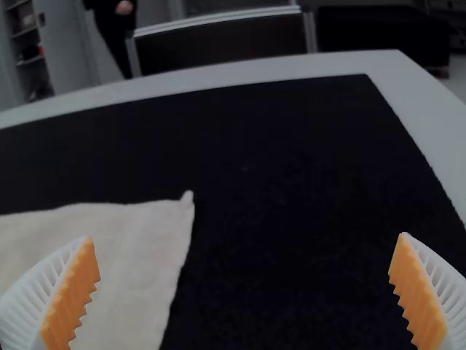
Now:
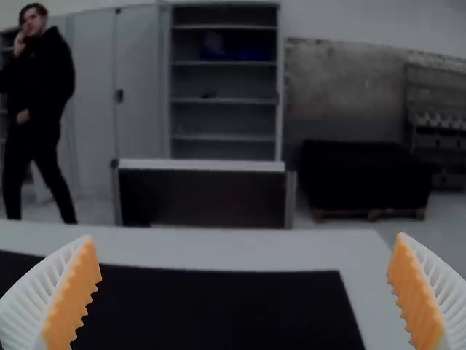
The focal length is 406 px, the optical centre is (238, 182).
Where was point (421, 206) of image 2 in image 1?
[444, 65]
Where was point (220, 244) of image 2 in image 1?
[243, 67]
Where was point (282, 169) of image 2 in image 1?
[299, 11]
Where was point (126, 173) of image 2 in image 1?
[142, 40]
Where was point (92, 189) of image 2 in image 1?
hidden
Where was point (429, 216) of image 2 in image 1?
[452, 75]
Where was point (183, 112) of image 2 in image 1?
out of view
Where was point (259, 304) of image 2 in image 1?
[288, 100]
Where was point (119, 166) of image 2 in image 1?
[135, 35]
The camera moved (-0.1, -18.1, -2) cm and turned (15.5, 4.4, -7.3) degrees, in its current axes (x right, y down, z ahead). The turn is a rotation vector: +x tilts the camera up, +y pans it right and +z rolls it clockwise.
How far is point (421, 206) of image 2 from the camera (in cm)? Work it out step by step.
Match in image 1: (444, 65)
Lens distortion: too large to triangulate
Depth ≈ 298.2 cm
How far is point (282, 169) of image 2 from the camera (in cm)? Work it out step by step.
Match in image 1: (299, 11)
Lens distortion: too large to triangulate
Depth ≈ 161.7 cm
